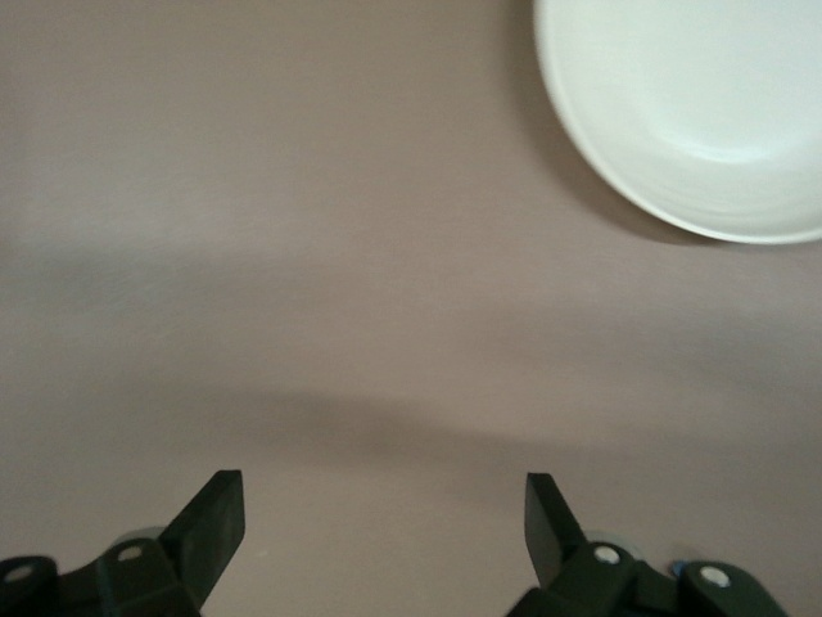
Quick check: fingertips to the cream plate at column 694, row 117, along the approach axis, how far?
Options: 14.0 cm | 24.2 cm | 8.1 cm
=> 8.1 cm
Camera frame question: should the TCP go up or down to point at the cream plate at column 694, row 117?
Options: up | down
=> up
lateral delta fingertips to the cream plate at column 694, row 117
Options: left by 14.1 cm | right by 14.1 cm
=> right by 14.1 cm
